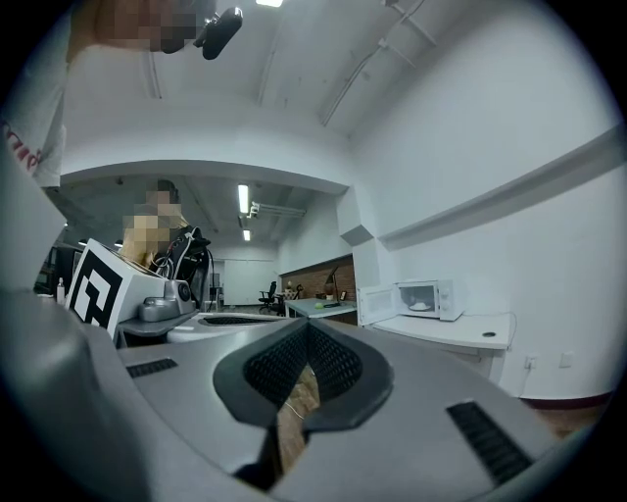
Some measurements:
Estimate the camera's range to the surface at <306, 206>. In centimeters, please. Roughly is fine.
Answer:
371 centimetres.
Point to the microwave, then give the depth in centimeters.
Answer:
<428, 297>, 93 centimetres
